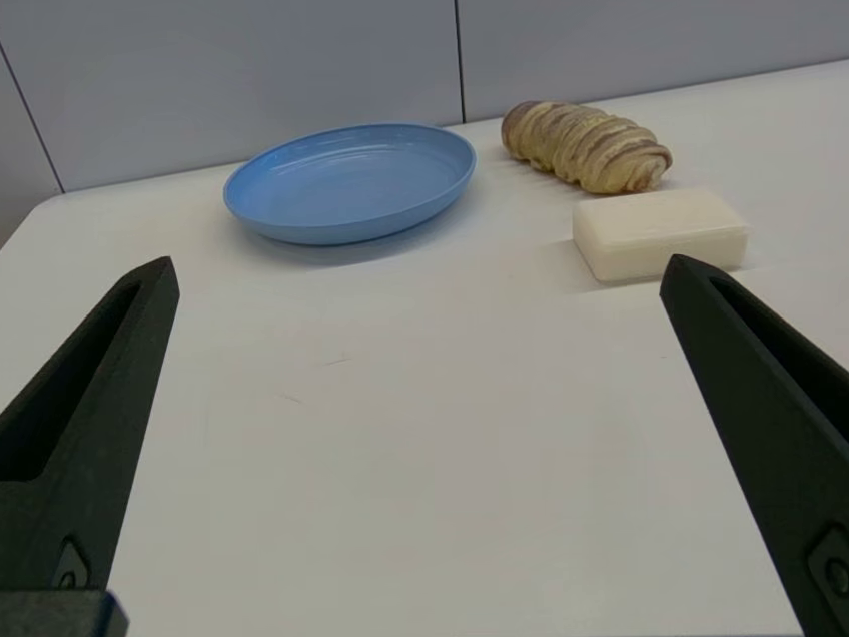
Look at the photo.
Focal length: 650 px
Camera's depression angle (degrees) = 35
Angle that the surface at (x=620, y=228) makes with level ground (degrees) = 4
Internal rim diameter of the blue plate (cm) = 19.0
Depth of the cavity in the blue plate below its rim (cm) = 2.3
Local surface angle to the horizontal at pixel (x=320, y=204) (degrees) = 0
